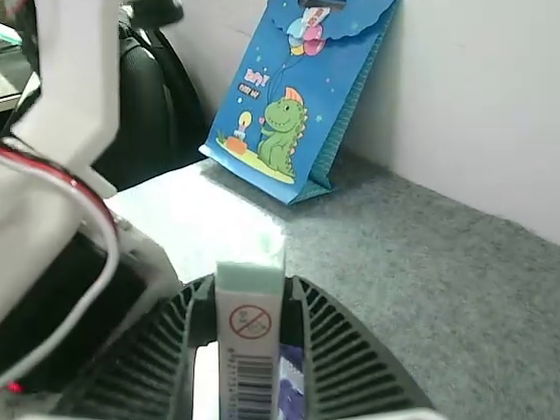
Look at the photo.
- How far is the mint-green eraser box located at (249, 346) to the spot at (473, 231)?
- around 40.7 centimeters
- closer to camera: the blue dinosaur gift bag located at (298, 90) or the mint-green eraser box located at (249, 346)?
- the mint-green eraser box
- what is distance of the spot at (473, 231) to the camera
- around 47.5 centimeters
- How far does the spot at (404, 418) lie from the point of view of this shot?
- around 7.8 centimeters
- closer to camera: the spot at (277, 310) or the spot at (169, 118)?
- the spot at (277, 310)
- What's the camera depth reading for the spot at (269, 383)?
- around 13.2 centimeters
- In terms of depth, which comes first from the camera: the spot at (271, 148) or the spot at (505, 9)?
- the spot at (505, 9)
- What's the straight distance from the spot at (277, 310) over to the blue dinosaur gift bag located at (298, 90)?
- around 42.2 centimeters
